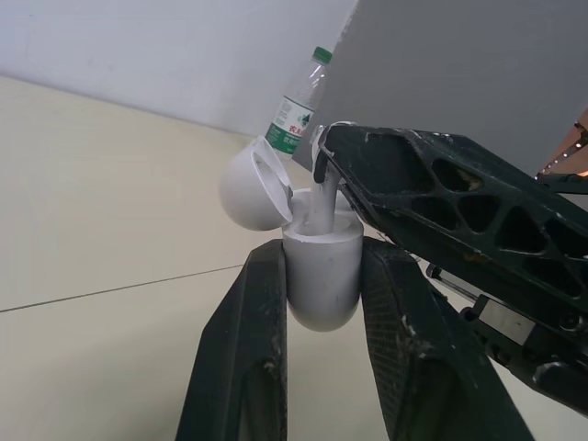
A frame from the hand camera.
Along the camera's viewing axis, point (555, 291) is 6.9cm out.
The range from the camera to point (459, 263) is 7.3cm.
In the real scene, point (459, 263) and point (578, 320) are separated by 2.6cm, point to point.
